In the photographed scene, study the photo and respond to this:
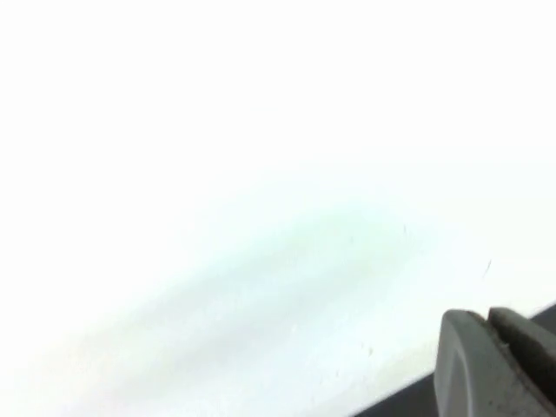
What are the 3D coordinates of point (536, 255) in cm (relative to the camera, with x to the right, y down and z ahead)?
(29.5, 4.9, 61.4)

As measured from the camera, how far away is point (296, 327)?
1.627ft

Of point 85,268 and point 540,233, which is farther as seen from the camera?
point 540,233

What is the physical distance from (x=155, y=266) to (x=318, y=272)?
0.149 meters

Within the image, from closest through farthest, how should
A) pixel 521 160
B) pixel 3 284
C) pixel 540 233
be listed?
1. pixel 3 284
2. pixel 521 160
3. pixel 540 233

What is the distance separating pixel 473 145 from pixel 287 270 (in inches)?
7.45

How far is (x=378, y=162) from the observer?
0.413 meters

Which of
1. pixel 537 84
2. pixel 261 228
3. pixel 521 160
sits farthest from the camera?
pixel 521 160

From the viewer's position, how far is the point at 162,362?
1.452 ft

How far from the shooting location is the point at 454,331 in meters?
0.105

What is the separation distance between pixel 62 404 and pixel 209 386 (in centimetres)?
12.7

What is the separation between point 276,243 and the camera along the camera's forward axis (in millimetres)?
418

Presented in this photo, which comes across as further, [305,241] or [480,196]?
[480,196]

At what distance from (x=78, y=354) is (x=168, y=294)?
0.260 ft

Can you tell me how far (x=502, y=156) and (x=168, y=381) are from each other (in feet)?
1.169

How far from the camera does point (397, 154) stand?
417 millimetres

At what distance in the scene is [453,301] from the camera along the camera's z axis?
59.2 centimetres

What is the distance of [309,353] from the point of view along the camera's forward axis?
52.9 centimetres

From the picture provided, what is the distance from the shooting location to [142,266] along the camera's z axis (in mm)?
373

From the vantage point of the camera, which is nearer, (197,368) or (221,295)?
(221,295)

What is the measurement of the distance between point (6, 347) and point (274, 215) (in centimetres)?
20.7

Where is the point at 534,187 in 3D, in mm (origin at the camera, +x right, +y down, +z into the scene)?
(254, -26, 531)

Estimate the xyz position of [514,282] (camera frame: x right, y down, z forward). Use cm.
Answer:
(27.7, 8.2, 62.9)
